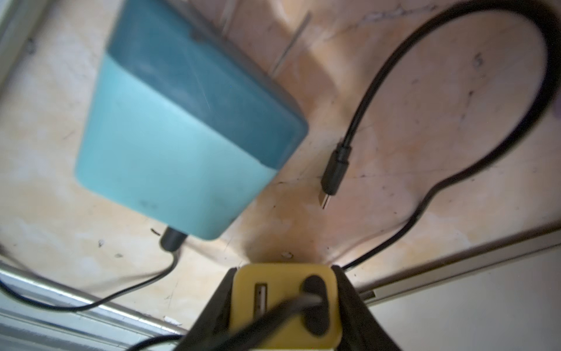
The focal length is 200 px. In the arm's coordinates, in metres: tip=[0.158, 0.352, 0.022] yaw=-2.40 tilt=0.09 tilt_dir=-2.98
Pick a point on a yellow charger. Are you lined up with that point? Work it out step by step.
Yellow charger: pixel (285, 279)
Spot straight below the gripper: (281, 259)
Error right in the picture ≈ -0.001 m
Error up in the picture ≈ 0.018 m (measured parallel to the ground, though from here the point appears below the landing spot)
Picture right, in the arm's axes = (cos(yaw), sin(yaw)) = (cos(-2.40), sin(-2.40)) = (-0.737, -0.675)
Picture up, in the arm's axes = (-sin(yaw), cos(yaw)) = (0.675, -0.737)
Move = error right × picture right + error up × picture up = -0.001 × (-0.737, -0.675) + 0.018 × (0.675, -0.737) = (0.013, -0.013) m
New position = tip + move = (0.158, 0.352) + (0.013, -0.013) = (0.171, 0.339) m
Distance to move = √(0.013² + (-0.013)²) = 0.018 m
Lined up (within 0.02 m)? 0.018 < 0.02, so yes
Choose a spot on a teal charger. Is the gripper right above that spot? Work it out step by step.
Teal charger: pixel (188, 130)
Spot straight below the gripper: (281, 259)
Error right in the picture ≈ -0.023 m
Error up in the picture ≈ 0.078 m
Picture right, in the arm's axes = (cos(yaw), sin(yaw)) = (cos(-2.40), sin(-2.40)) = (-0.737, -0.675)
Picture up, in the arm's axes = (-sin(yaw), cos(yaw)) = (0.675, -0.737)
Move = error right × picture right + error up × picture up = -0.023 × (-0.737, -0.675) + 0.078 × (0.675, -0.737) = (0.070, -0.042) m
New position = tip + move = (0.158, 0.352) + (0.070, -0.042) = (0.228, 0.310) m
Distance to move = √(0.070² + (-0.042)²) = 0.082 m
Lined up (within 0.02 m)? 0.082 ≥ 0.02, so no
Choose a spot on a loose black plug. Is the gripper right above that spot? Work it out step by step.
Loose black plug: pixel (334, 170)
Spot straight below the gripper: (281, 259)
Error right in the picture ≈ 0.019 m
Error up in the picture ≈ 0.056 m
Picture right, in the arm's axes = (cos(yaw), sin(yaw)) = (cos(-2.40), sin(-2.40)) = (-0.737, -0.675)
Picture up, in the arm's axes = (-sin(yaw), cos(yaw)) = (0.675, -0.737)
Move = error right × picture right + error up × picture up = 0.019 × (-0.737, -0.675) + 0.056 × (0.675, -0.737) = (0.024, -0.054) m
New position = tip + move = (0.158, 0.352) + (0.024, -0.054) = (0.182, 0.298) m
Distance to move = √(0.024² + (-0.054)²) = 0.059 m
Lined up (within 0.02 m)? 0.059 ≥ 0.02, so no
